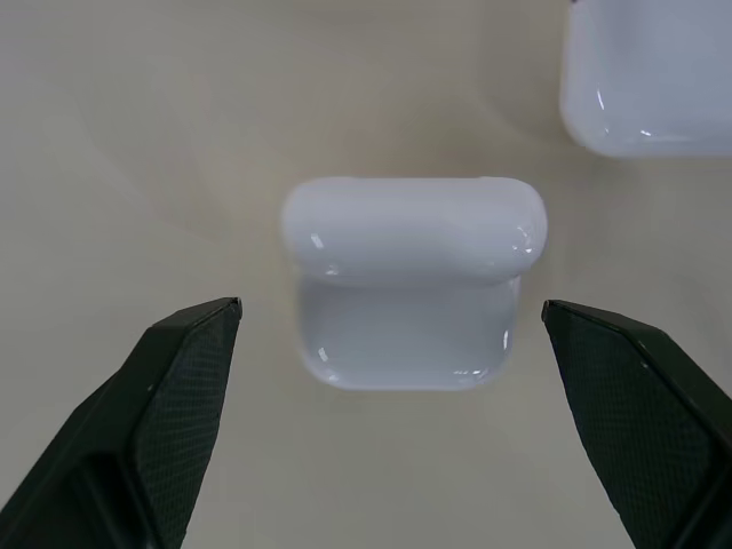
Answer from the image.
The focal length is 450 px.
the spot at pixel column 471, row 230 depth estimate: 7.9 centimeters
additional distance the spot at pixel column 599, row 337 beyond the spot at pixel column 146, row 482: 2.1 centimeters
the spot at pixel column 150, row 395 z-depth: 6.1 centimeters
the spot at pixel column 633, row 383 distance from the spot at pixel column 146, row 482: 7.3 centimeters
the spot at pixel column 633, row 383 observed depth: 7.0 centimeters
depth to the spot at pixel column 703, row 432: 5.8 centimeters
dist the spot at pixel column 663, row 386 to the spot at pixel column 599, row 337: 1.6 centimeters
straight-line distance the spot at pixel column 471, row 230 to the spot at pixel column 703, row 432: 4.4 centimeters
